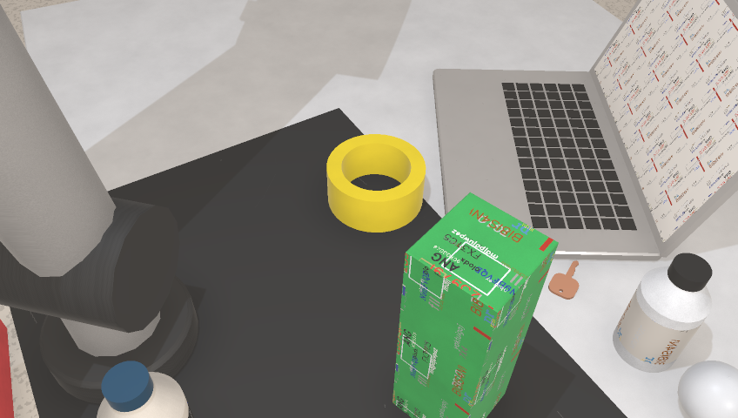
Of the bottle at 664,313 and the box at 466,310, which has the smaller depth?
the box
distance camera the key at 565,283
63.9 cm
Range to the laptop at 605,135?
78.5 cm
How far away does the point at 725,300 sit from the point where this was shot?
63.0 cm
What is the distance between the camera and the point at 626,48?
80.3 cm
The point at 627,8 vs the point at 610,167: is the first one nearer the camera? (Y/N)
N
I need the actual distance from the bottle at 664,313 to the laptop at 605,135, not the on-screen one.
32.4 cm
